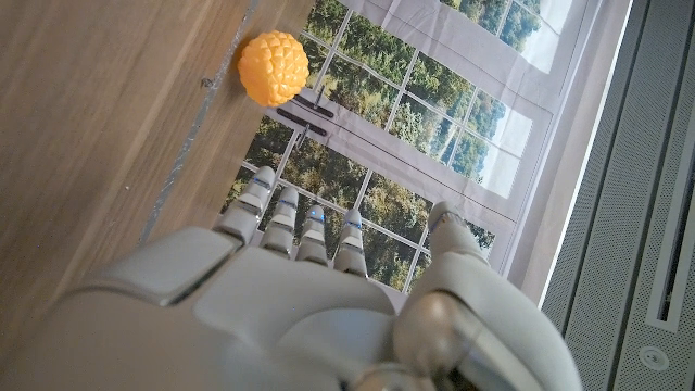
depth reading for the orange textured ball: 31.2cm
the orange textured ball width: 9.5cm
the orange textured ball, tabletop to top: 7.8cm
